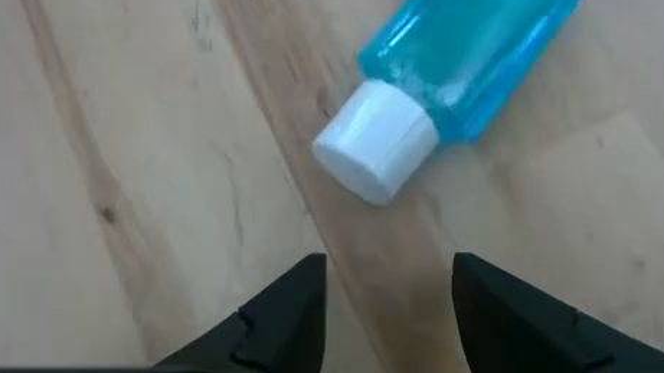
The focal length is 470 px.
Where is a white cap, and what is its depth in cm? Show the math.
Location: (375, 140)
Endpoints: (340, 183), (412, 99)
Size in the image = √((412 − 340)² + (183 − 99)²) = 111 px
Physical size ≈ 2.5 cm
Depth = focal length × physical size / size in the image = 470 × 2.5 / 111 = 10.6 cm
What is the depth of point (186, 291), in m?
0.11
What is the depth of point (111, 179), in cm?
11.3
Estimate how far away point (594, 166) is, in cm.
12.3
